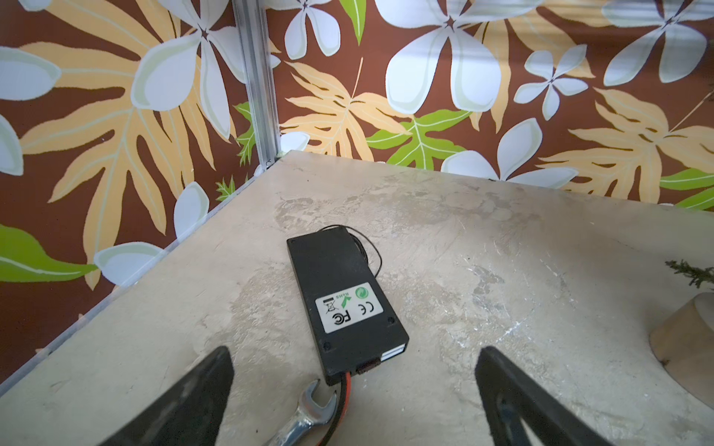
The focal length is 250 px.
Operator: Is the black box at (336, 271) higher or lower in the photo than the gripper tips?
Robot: higher
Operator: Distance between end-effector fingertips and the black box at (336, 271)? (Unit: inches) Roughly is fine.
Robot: 6 inches
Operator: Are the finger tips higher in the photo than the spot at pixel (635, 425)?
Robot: yes
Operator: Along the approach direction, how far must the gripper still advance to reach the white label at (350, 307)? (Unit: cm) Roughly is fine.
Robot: 9 centimeters
